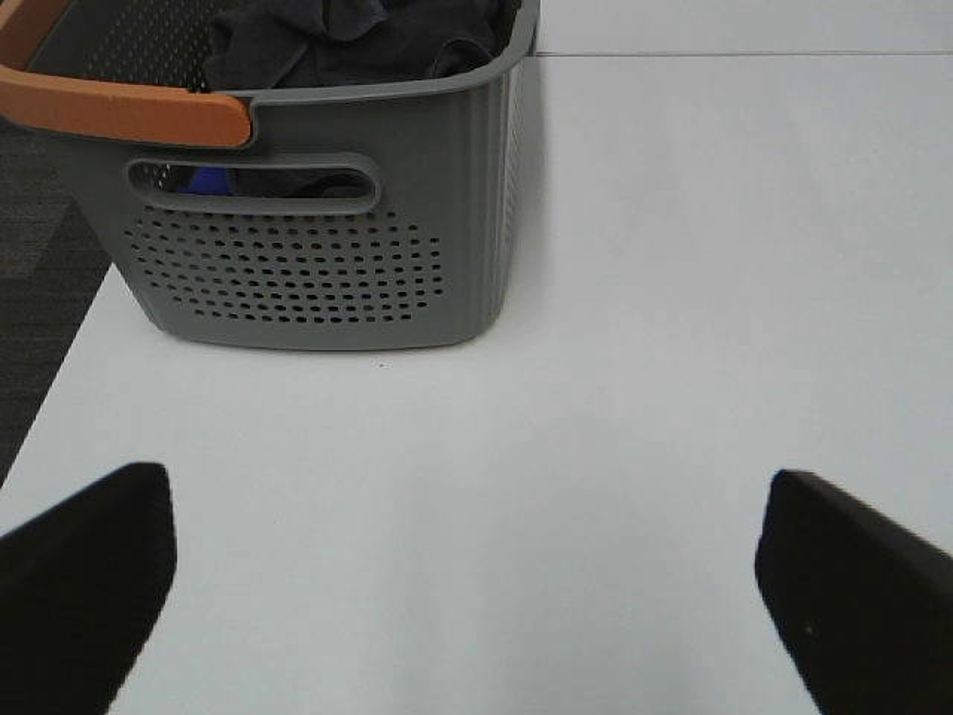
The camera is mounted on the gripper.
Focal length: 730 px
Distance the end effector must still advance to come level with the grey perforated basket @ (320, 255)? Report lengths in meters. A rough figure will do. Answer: Approx. 0.25 m.
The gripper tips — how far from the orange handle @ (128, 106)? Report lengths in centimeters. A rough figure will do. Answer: Approx. 25 cm.
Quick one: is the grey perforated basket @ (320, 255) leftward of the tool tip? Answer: Yep.
